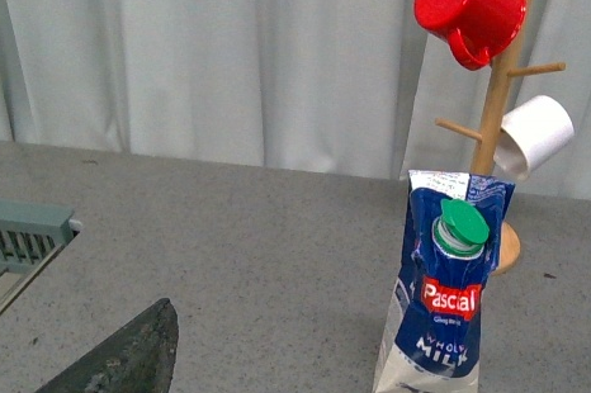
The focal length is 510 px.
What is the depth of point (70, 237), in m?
0.605
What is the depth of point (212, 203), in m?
0.650
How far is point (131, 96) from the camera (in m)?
0.708
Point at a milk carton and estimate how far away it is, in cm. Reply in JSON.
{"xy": [428, 370], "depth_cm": 30.8}
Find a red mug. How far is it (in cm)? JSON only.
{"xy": [472, 8], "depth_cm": 39.9}
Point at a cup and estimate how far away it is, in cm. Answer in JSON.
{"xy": [537, 128], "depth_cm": 51.7}
